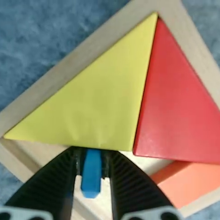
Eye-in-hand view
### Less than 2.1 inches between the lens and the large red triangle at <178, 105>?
no

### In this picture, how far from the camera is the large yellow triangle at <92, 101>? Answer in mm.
104 millimeters

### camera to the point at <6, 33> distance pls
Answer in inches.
4.0 inches

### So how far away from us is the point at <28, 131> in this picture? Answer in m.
0.110 meters

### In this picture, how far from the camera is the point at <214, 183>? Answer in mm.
120 millimeters

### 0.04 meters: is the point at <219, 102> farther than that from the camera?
yes

